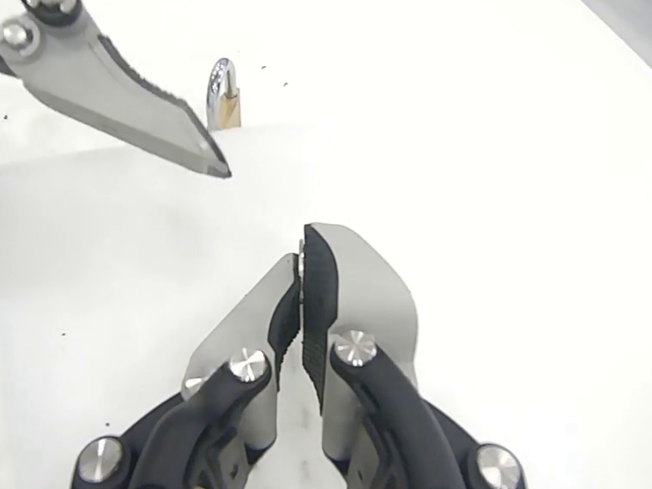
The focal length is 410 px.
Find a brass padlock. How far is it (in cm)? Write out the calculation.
Pixel: (224, 97)
Endpoints: (223, 57), (223, 129)
Span in pixels = 129 - 57 = 72 px
Physical span ≈ 3.8 cm
Distance = focal length · physical span / span in pixels = 410 · 3.8 / 72 = 21.6 cm
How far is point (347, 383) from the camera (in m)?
0.082
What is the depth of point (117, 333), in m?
0.200
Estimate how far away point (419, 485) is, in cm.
6.2
